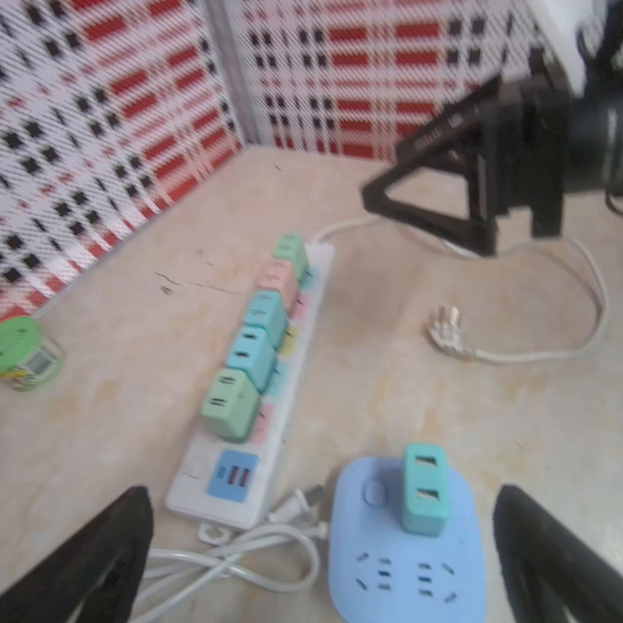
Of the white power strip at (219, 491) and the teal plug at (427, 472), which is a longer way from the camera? The white power strip is further away.
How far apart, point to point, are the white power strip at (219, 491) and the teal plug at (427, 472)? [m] Roughly 0.158 m.
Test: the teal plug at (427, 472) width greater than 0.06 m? No
